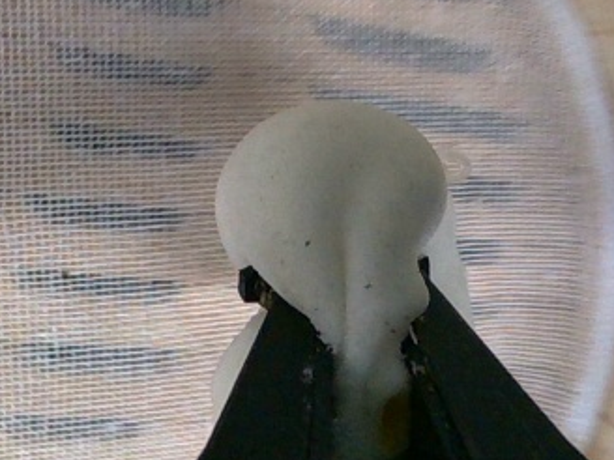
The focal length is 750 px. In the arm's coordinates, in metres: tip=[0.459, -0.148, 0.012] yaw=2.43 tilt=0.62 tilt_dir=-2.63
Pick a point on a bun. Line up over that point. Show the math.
Bun: pixel (330, 197)
Going straight down, the gripper lands at: (348, 258)
Error right in the picture ~ -0.009 m
Error up in the picture ~ 0.009 m
Picture right, in the arm's axes = (cos(yaw), sin(yaw)) = (cos(2.43), sin(2.43)) = (-0.757, 0.653)
Picture up, in the arm's axes = (-sin(yaw), cos(yaw)) = (-0.653, -0.757)
Move = error right * picture right + error up * picture up = -0.009 * (-0.757, 0.653) + 0.009 * (-0.653, -0.757) = (0.001, -0.013) m
New position = tip + move = (0.459, -0.148) + (0.001, -0.013) = (0.460, -0.161) m
Distance to move = sqrt(0.001**2 + (-0.013)**2) = 0.013 m
Lined up to begin with (within 0.02 m)? 0.013 < 0.02, so yes
